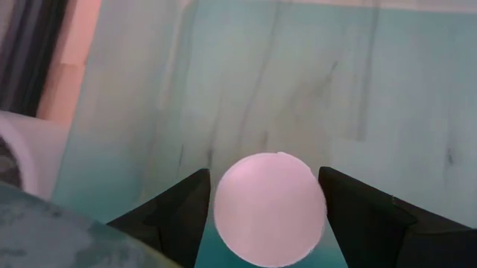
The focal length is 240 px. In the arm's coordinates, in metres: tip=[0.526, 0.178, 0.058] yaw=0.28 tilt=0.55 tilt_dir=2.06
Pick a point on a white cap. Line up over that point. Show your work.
White cap: pixel (270, 208)
Going straight down, the gripper lands at: (263, 178)
Offset right in the picture: about 0.003 m
Offset up in the picture: about -0.012 m
Picture right, in the arm's axes = (cos(yaw), sin(yaw)) = (cos(0.28), sin(0.28)) = (0.961, 0.276)
Picture up, in the arm's axes = (-sin(yaw), cos(yaw)) = (-0.276, 0.961)
Move = offset right * picture right + offset up * picture up = 0.003 * (0.961, 0.276) + (-0.012) * (-0.276, 0.961) = (0.006, -0.011) m
Target = tip + move = (0.526, 0.178) + (0.006, -0.011) = (0.532, 0.167) m
Distance to move = sqrt(0.006^2 + (-0.011)^2) = 0.013 m
Lined up before the move (within 0.02 m)? 0.013 < 0.02, so yes
